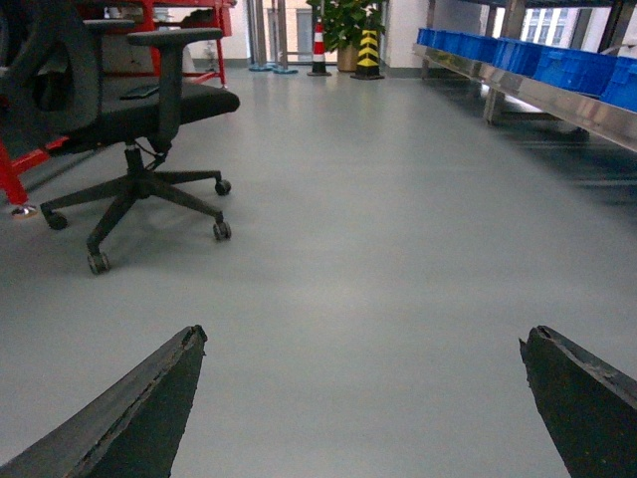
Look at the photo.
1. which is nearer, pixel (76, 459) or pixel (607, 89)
Pretty sure it's pixel (76, 459).
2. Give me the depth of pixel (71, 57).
Approximately 954 mm.
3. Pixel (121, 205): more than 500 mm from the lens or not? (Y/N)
Y
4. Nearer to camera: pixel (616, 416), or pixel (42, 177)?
The nearer one is pixel (616, 416).
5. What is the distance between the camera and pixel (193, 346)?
Its depth is about 97 mm.
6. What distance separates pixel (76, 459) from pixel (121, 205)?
Roughly 1347 mm.
